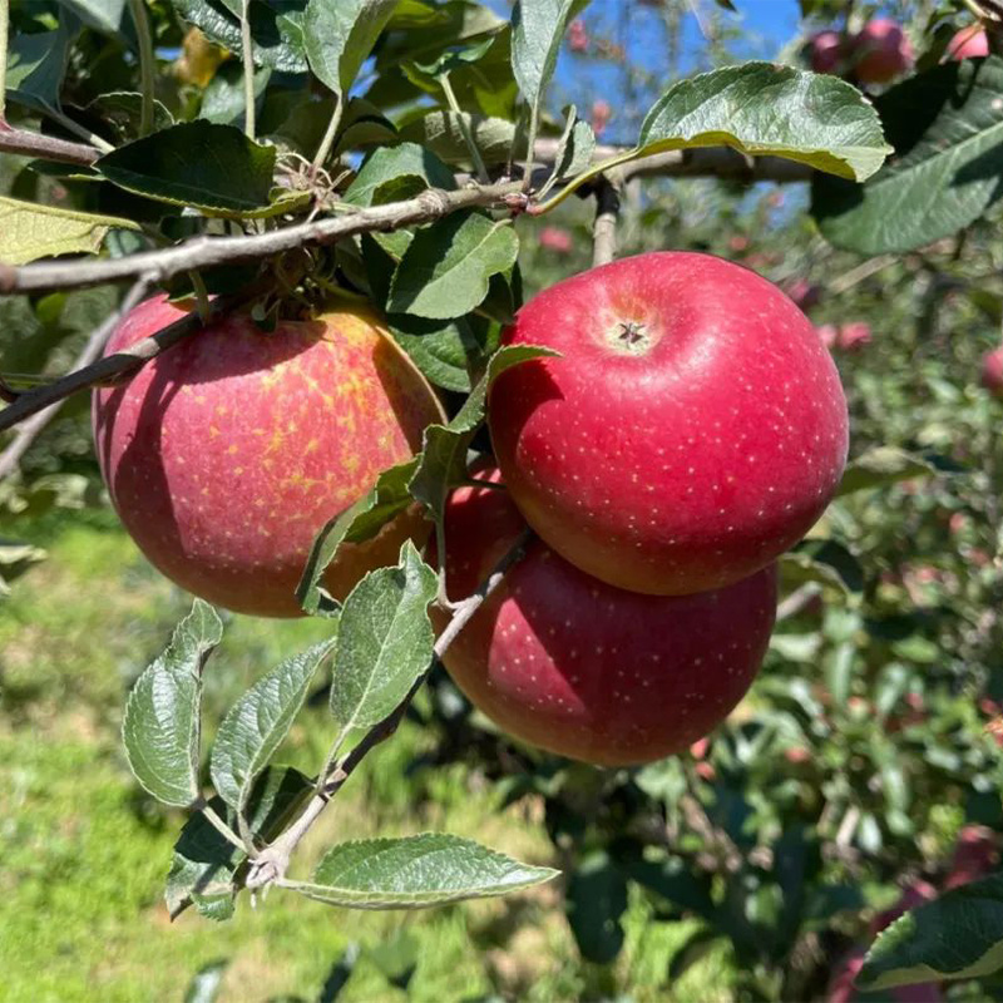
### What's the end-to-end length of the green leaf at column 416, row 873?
2.3 in

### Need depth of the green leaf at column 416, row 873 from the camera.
14.8 in

